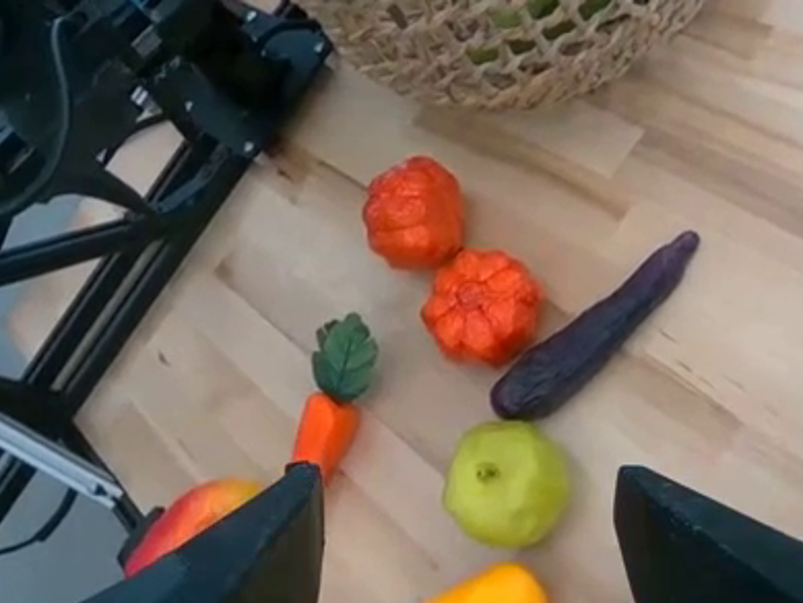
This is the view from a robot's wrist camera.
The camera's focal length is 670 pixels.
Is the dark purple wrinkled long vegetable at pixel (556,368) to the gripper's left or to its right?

Right

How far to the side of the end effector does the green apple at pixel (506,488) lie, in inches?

1.6 inches right

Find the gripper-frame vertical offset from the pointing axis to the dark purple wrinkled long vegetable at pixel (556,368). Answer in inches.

3.4 inches down

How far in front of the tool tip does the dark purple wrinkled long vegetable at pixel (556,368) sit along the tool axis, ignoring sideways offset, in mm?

~295 millimeters

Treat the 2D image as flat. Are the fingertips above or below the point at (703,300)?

Below

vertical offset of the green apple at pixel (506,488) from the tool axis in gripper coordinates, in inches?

5.3 inches down

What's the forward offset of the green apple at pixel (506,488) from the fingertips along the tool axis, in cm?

~23.5 centimeters

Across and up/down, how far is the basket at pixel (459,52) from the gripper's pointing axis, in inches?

0.6 inches right and 3.8 inches up

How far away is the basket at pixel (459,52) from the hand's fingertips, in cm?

~35.0 centimeters

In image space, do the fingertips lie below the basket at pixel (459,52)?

Yes

